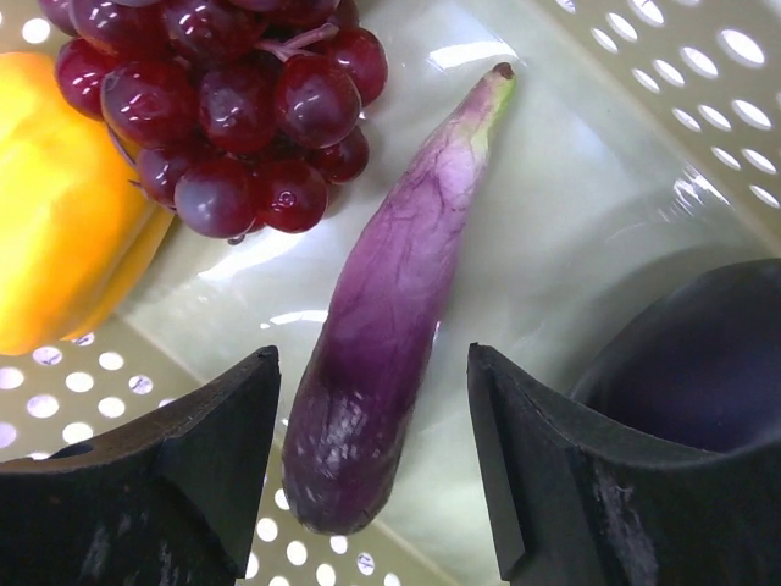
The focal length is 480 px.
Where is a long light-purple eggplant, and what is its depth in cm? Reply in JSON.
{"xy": [354, 403], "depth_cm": 13.8}
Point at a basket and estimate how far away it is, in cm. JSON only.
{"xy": [632, 182], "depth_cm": 14.8}
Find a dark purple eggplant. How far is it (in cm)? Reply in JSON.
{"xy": [690, 375], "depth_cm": 11.2}
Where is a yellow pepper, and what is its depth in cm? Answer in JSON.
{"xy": [82, 235], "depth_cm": 12.9}
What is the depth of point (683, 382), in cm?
11.3
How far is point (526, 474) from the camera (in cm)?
8.7
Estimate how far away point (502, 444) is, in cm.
10.6
